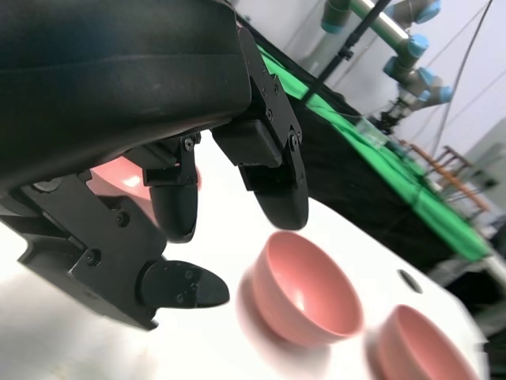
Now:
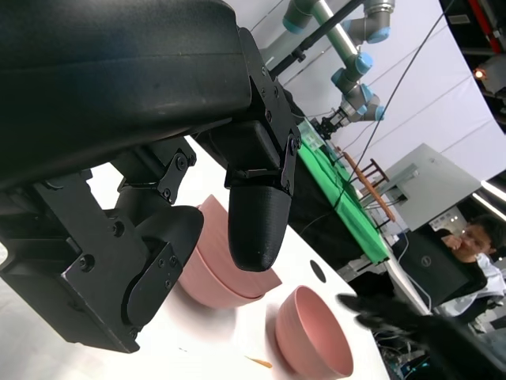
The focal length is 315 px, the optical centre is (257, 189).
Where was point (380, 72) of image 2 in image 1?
[438, 50]
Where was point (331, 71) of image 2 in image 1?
[382, 62]
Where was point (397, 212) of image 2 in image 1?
[488, 200]
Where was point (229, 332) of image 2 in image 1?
[323, 371]
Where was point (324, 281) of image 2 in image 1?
[420, 292]
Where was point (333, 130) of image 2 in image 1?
[395, 123]
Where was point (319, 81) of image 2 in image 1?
[371, 75]
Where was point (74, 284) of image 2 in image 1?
on the gripper
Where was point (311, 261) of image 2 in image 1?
[400, 271]
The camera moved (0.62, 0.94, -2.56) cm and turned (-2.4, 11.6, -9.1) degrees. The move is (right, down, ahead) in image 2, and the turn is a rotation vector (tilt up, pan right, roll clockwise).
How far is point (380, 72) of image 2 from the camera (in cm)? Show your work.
In image 1: (438, 50)
Lens distortion: small
With the camera's turn undone = (438, 50) rotated by (2.4, -11.6, 9.1) degrees = (382, 71)
Parallax in x = 382 − 380 = 2 px, too small to triangulate
Depth ≈ 213.5 cm
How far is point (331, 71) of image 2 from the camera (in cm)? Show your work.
In image 1: (382, 62)
Lens distortion: small
With the camera's turn undone = (382, 62) rotated by (2.4, -11.6, 9.1) degrees = (333, 71)
Parallax in x = 333 − 331 = 2 px, too small to triangulate
Depth ≈ 206.1 cm
